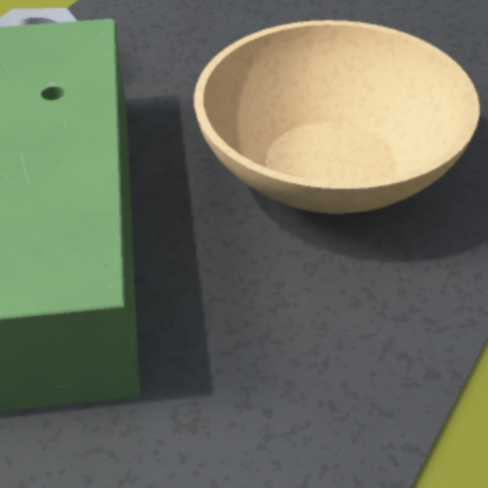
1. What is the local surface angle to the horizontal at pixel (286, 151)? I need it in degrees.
0
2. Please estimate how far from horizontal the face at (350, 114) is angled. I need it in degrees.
39
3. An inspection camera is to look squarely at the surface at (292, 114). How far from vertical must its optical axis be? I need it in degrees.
40
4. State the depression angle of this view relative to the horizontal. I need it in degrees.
45
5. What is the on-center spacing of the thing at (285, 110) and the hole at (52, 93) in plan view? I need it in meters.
0.094
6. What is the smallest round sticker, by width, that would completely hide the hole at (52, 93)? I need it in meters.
0.008
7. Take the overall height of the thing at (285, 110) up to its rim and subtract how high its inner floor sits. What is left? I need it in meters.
0.029
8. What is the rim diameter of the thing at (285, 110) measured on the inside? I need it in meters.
0.090
